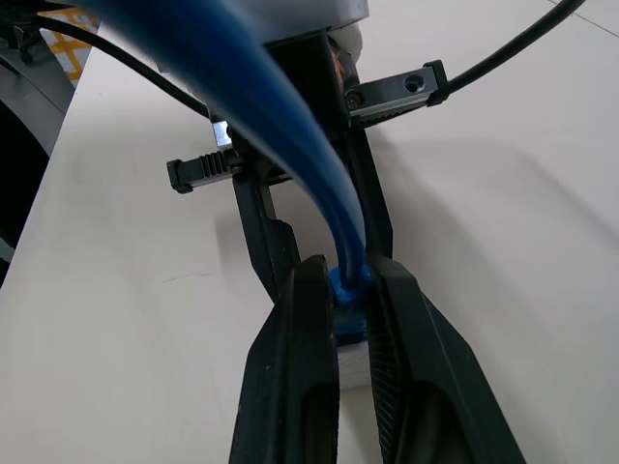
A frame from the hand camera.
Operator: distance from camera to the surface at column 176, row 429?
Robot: 14.1 centimeters.
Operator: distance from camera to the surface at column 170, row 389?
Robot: 15.0 centimeters.
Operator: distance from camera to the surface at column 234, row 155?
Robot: 12.4 centimeters.
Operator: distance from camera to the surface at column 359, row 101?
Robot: 12.2 centimeters.
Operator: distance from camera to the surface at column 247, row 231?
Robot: 13.0 centimeters.
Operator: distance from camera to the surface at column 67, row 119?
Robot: 27.4 centimeters.
